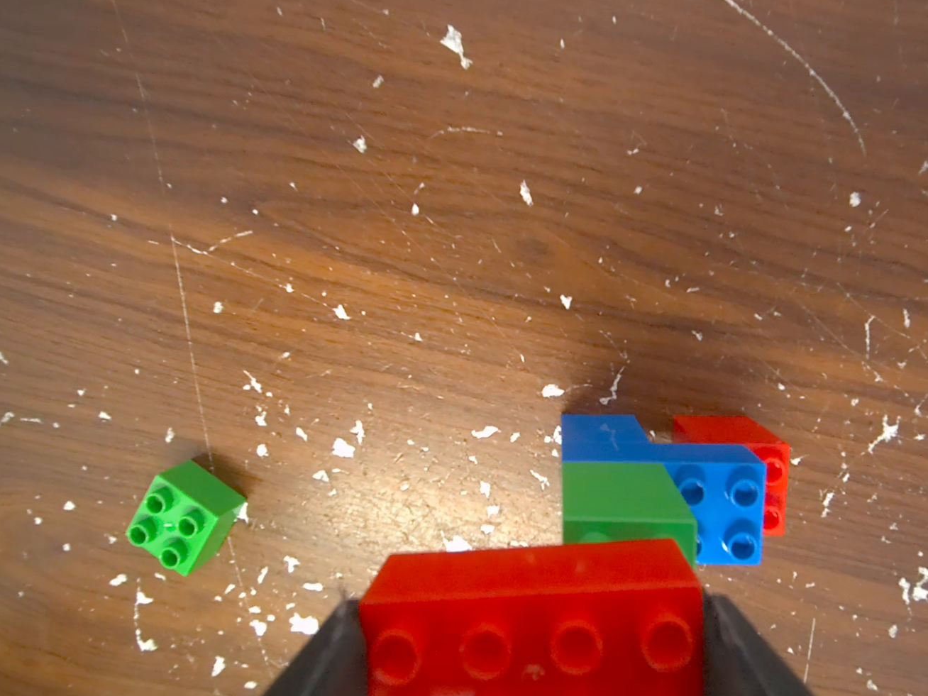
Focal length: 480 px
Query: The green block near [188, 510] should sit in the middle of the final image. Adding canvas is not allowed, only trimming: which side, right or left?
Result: right
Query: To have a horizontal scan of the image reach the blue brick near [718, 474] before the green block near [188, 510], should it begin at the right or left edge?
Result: right
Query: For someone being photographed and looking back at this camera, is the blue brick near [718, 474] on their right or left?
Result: left
